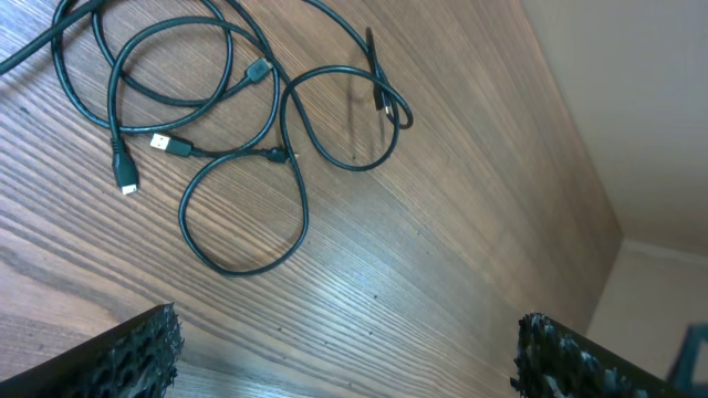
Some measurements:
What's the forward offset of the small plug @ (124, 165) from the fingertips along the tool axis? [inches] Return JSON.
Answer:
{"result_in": 7.4}
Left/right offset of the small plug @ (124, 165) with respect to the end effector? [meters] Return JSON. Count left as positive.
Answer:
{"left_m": 0.177}
